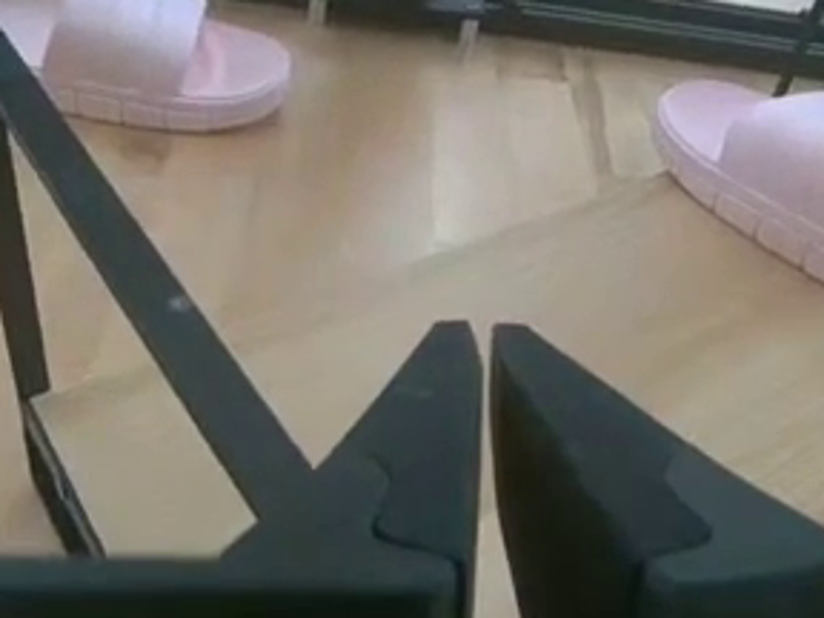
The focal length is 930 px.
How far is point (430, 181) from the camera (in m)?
0.49
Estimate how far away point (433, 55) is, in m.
0.61
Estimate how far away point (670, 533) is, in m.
0.06
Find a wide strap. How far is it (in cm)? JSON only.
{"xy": [133, 18], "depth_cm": 48.0}
